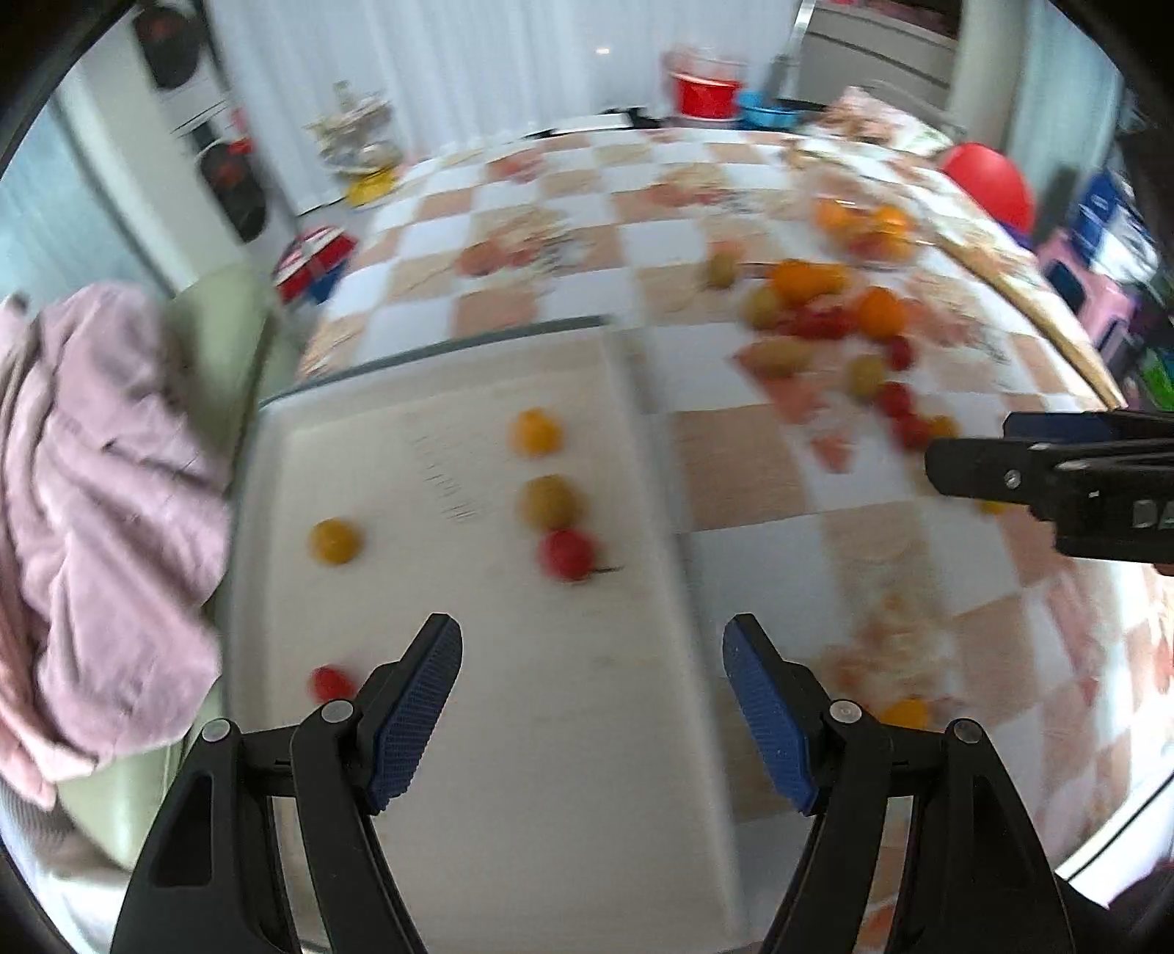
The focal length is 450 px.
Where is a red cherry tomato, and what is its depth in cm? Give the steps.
Position in the image: (564, 551)
Opposite edges: (538, 555), (595, 555)
Apparent size = 595 - 538 = 57 px
Actual size ≈ 2.4 cm
Distance from the camera = focal length · actual size / apparent size = 450 · 2.4 / 57 = 18.9 cm
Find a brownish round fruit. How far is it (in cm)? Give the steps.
Position in the image: (548, 501)
Opposite edges: (518, 503), (580, 503)
Apparent size = 580 - 518 = 62 px
Actual size ≈ 2.6 cm
Distance from the camera = focal length · actual size / apparent size = 450 · 2.6 / 62 = 18.9 cm
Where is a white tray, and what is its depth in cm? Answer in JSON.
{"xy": [564, 813], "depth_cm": 15.0}
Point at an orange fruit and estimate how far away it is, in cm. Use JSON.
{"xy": [882, 319], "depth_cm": 22.4}
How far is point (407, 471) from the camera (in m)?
0.22
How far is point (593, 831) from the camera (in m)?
0.15
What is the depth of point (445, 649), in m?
0.11
